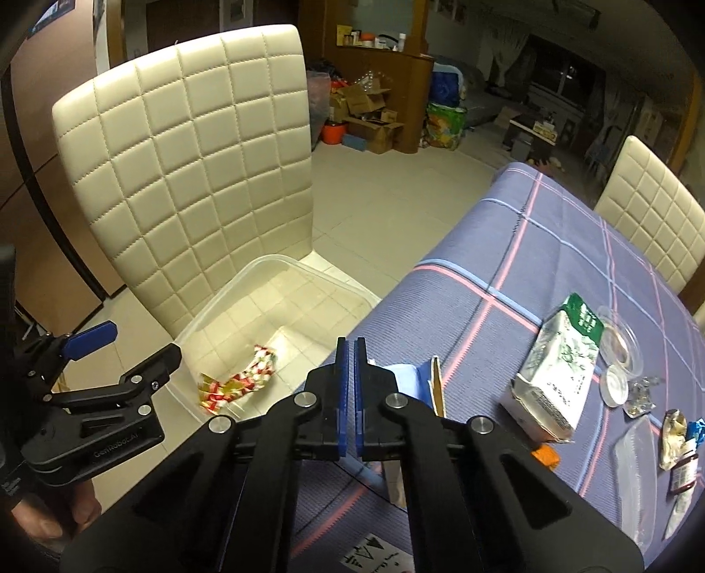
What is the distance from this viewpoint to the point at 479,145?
98.63 inches

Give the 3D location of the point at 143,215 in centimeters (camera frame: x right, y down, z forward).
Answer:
(-29.2, -9.3, 28.9)

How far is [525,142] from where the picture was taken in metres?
2.28

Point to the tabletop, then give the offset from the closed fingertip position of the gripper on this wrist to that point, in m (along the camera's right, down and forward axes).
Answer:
(485, 265), offset (0.123, -0.053, 0.102)

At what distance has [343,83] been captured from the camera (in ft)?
5.88

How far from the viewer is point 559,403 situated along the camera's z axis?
4.37 inches

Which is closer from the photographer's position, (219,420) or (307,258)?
(219,420)

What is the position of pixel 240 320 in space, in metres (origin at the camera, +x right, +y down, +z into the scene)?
(-0.186, 0.064, 0.425)

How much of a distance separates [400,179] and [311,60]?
150.6 centimetres

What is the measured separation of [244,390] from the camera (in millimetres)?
404

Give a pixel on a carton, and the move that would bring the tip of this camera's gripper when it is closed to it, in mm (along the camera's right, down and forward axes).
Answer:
(558, 366), offset (128, 16, -2)

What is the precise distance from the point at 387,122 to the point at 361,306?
199.1 centimetres

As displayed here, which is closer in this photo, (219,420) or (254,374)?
(219,420)

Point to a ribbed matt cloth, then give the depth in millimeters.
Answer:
(507,247), 251 millimeters

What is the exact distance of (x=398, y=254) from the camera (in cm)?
132.3

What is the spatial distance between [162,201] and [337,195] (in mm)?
1378

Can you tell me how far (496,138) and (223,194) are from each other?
3676mm

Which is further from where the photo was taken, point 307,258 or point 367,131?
point 367,131

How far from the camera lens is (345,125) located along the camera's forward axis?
1995 millimetres

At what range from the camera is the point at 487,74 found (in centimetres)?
378.8
